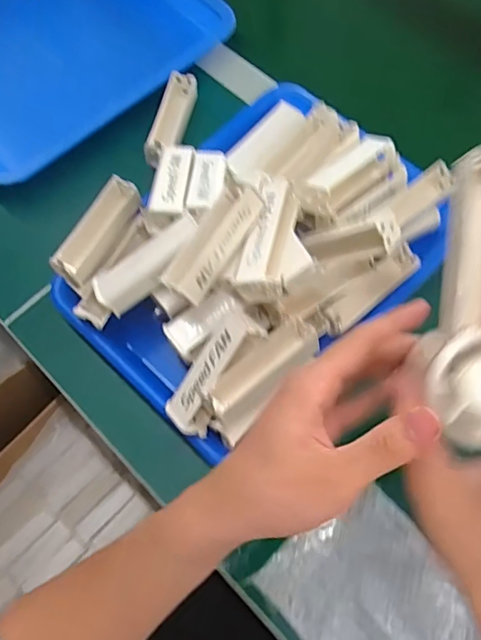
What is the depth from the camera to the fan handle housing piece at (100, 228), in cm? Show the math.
Edge pixels: (133, 184), (64, 279)
Real size across the line of sight ≈ 10.7 cm
Apparent size = sqrt((133 - 64)^2 + (279 - 184)^2) = 117 px
Focal length ≈ 510 px
Depth = focal length * real size / apparent size = 510 * 10.7 / 117 = 46.6 cm
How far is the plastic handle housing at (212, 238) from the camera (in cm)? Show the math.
Edge pixels: (253, 189), (177, 294)
Real size across the line of sight ≈ 10.0 cm
Apparent size = sqrt((253 - 177)^2 + (294 - 189)^2) = 130 px
Depth = focal length * real size / apparent size = 510 * 10.0 / 130 = 39.2 cm
